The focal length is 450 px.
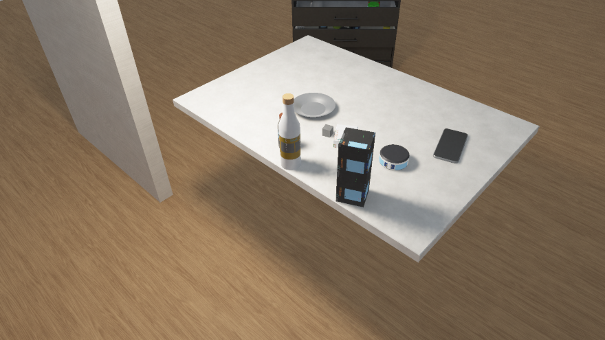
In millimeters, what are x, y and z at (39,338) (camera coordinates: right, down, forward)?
(-997, 639, 1705)

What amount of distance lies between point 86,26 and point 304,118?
38.18 inches

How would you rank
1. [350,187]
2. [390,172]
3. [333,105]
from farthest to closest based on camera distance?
[333,105] > [390,172] > [350,187]

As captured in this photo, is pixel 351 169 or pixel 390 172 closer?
pixel 351 169

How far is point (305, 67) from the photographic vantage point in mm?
1758

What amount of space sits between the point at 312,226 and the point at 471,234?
0.728m

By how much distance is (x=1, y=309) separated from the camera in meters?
1.801

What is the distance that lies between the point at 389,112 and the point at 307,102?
0.283m

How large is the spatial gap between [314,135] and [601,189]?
1707 millimetres

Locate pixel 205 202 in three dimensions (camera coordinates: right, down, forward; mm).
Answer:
(-483, 164, 2234)

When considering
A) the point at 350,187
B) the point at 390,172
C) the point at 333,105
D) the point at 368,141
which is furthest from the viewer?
the point at 333,105

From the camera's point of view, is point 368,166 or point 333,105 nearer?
point 368,166

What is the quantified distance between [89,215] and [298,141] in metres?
1.421

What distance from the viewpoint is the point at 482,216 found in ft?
7.019

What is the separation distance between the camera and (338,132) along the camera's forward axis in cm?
138.7

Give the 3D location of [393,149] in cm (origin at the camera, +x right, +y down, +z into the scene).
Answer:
(26.6, -6.0, 131.1)

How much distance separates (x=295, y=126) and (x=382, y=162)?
0.923ft

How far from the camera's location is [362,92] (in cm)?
161.5

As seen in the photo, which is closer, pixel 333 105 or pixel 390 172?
pixel 390 172

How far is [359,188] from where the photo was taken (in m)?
1.146

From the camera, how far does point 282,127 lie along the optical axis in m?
1.213

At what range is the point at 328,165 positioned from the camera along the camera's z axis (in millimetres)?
1313

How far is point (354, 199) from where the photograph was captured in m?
1.176
